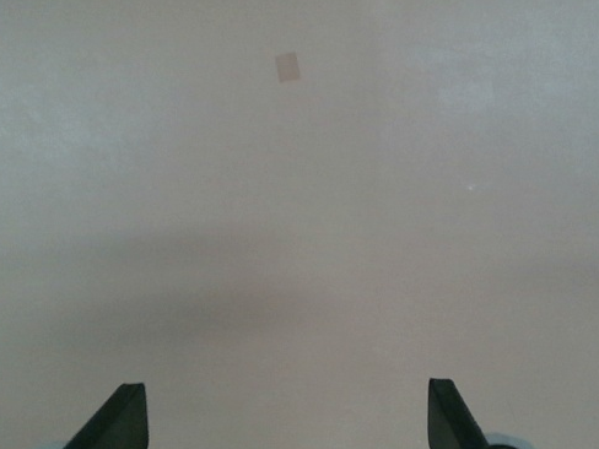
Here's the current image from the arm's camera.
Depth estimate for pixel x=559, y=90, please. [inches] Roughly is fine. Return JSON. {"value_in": 20}
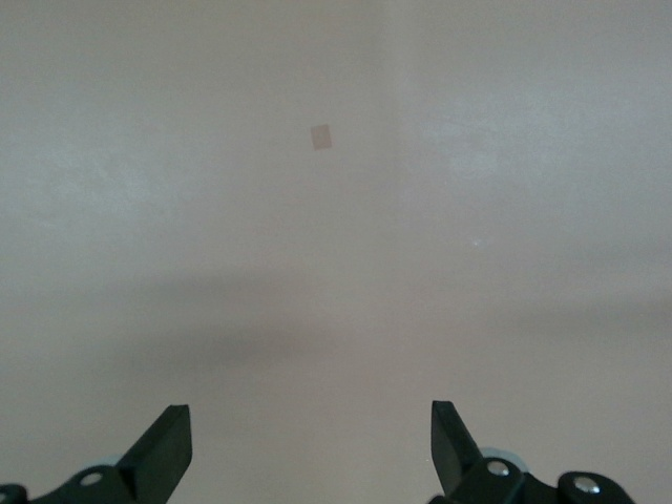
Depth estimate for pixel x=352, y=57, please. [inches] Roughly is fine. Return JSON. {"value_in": 20}
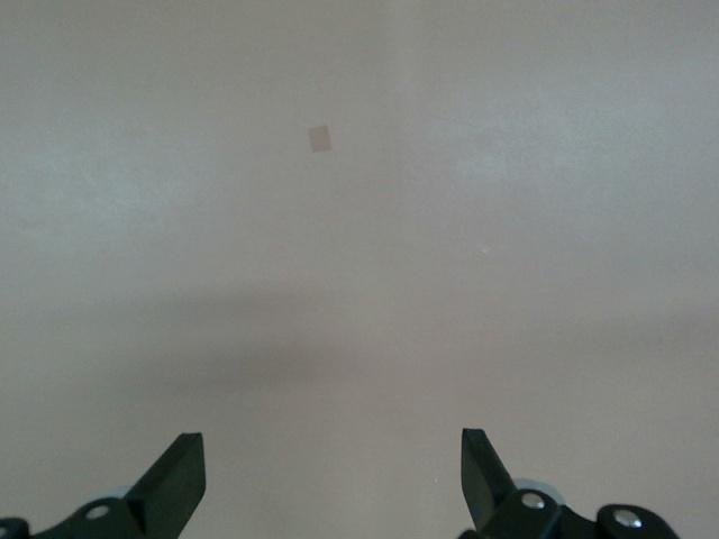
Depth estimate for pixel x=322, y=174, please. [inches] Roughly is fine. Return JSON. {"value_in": 21}
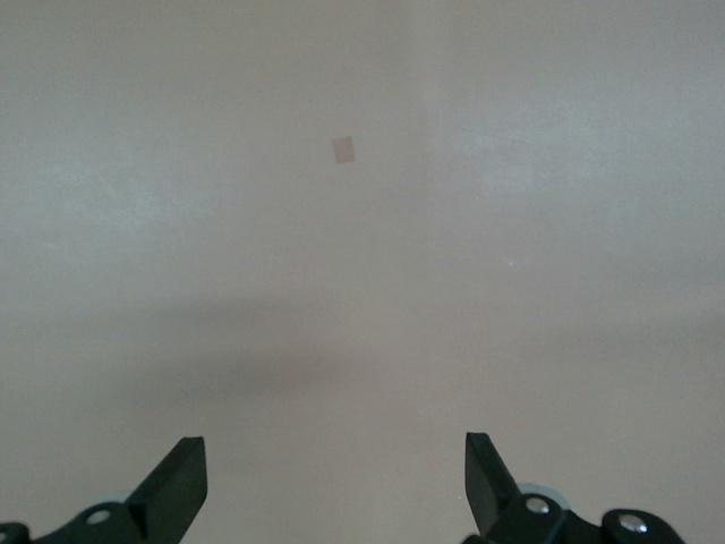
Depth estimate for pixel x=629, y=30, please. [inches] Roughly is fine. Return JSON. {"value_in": 19}
